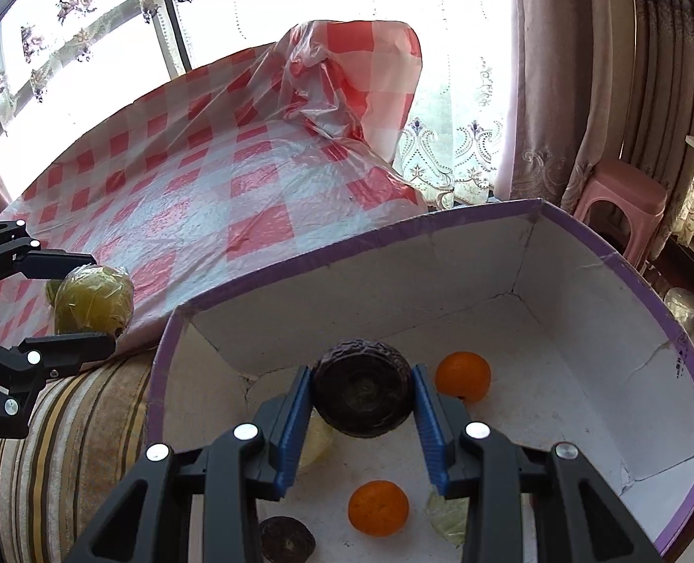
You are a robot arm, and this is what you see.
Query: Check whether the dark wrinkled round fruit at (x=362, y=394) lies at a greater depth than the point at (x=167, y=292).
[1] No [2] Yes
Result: [1] No
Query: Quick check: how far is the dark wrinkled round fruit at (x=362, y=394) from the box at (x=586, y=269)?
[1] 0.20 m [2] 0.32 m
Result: [1] 0.20 m
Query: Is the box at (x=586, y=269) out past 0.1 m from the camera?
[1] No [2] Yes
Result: [2] Yes
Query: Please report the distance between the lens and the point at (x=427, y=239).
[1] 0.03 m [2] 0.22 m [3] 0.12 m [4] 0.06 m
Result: [2] 0.22 m
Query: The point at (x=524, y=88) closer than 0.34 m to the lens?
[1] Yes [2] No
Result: [2] No
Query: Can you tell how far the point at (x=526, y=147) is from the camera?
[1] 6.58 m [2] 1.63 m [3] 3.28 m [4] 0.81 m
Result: [4] 0.81 m
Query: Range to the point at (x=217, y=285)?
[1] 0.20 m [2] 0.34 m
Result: [1] 0.20 m
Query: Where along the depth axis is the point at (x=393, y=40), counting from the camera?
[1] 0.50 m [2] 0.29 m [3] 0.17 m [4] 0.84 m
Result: [2] 0.29 m
